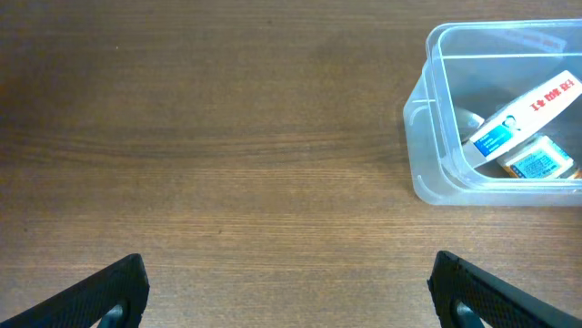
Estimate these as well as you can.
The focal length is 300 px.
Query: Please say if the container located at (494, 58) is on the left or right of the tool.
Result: right
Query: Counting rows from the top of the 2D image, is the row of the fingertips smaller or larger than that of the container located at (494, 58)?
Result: larger
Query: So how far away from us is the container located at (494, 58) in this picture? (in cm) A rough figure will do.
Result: 25
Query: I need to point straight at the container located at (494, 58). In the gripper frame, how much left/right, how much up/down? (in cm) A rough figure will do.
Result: 18 to the right and 4 up
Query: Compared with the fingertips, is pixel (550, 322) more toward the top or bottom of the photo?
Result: bottom
